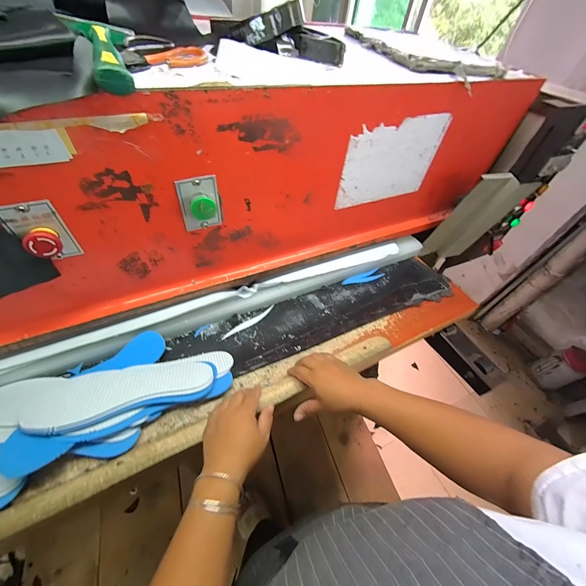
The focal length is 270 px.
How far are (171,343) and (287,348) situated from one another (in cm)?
23.7

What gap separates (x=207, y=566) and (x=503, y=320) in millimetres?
2163

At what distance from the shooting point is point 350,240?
2.246ft

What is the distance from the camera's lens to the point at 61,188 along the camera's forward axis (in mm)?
340

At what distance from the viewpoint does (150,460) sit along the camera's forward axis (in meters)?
0.388

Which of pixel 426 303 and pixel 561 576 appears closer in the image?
pixel 561 576

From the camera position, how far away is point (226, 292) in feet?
1.913

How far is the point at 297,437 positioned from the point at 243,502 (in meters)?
0.323

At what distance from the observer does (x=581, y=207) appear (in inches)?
49.42

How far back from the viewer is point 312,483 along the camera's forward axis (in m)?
1.157

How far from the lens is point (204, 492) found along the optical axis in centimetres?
32.9

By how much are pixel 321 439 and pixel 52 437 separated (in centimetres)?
107.7

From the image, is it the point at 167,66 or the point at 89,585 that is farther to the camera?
the point at 89,585

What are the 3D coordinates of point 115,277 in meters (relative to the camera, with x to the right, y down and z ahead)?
(-0.300, -0.026, 0.462)

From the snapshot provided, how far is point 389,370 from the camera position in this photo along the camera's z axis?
1.603m

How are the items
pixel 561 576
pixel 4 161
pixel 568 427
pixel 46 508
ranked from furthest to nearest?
1. pixel 568 427
2. pixel 46 508
3. pixel 4 161
4. pixel 561 576

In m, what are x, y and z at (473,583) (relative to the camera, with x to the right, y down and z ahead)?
(0.112, 0.180, 0.169)

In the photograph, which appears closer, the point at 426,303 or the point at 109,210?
the point at 109,210

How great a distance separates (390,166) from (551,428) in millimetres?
1793

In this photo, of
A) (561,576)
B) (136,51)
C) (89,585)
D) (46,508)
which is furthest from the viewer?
(89,585)

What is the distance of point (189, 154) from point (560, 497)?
54.2 cm

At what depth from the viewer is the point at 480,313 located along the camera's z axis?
1938mm

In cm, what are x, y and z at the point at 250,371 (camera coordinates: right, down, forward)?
(-8.1, 15.1, 52.4)
